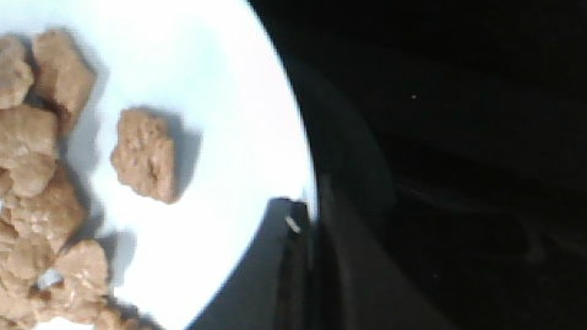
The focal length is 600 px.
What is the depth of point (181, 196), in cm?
13.6
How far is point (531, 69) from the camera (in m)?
0.172
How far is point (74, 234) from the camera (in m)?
0.143
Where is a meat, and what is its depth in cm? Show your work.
Pixel: (141, 157)
Edge pixels: (139, 109), (145, 195)
Size in the image = sqrt((145 - 139)^2 + (195 - 109)^2) = 86 px
Actual size ≈ 1.9 cm
Depth = focal length * actual size / size in the image = 600 * 1.9 / 86 = 13.3 cm
